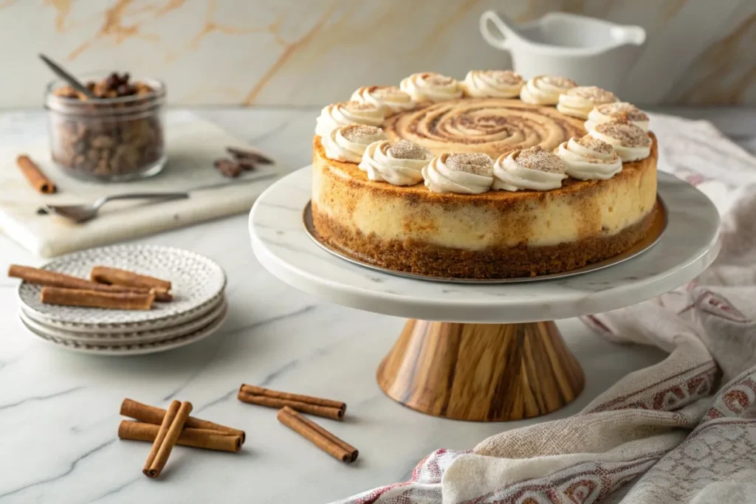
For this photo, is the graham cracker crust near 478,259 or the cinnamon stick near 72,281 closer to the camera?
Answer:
The graham cracker crust
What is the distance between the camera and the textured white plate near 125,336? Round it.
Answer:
96 cm
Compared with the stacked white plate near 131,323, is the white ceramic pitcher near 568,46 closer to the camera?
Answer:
No
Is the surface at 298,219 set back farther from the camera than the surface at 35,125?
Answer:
No
